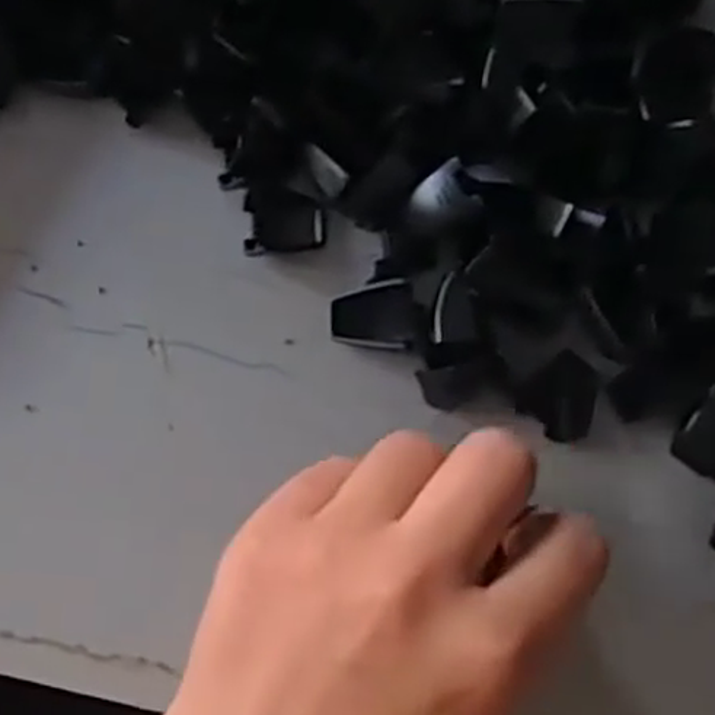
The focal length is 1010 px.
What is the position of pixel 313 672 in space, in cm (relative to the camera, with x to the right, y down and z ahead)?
(-1.0, 6.7, 21.5)

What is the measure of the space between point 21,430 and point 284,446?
72 millimetres

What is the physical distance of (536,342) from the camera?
0.287 m

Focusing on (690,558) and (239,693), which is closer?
(239,693)

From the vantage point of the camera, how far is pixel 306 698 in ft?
0.706

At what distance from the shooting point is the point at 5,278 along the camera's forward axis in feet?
0.888

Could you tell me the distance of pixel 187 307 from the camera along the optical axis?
0.916 ft

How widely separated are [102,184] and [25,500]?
3.57 inches

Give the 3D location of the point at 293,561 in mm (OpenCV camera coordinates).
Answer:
(-15, 46, 226)

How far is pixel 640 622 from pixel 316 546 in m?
0.115

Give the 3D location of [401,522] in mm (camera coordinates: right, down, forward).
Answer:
(9, 36, 226)

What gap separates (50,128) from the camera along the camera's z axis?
27.8 centimetres

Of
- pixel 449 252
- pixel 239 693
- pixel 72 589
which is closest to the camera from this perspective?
pixel 239 693

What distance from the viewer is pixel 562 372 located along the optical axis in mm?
294

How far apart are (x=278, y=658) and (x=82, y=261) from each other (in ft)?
0.405

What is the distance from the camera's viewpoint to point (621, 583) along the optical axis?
29.5 cm

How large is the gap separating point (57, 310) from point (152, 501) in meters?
0.059

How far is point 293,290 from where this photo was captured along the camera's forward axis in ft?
0.932

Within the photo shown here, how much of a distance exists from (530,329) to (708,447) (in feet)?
0.202

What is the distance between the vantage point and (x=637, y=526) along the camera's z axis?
29.8 cm

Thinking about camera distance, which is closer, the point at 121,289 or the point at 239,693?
the point at 239,693

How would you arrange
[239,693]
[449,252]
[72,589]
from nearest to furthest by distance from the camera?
[239,693]
[72,589]
[449,252]
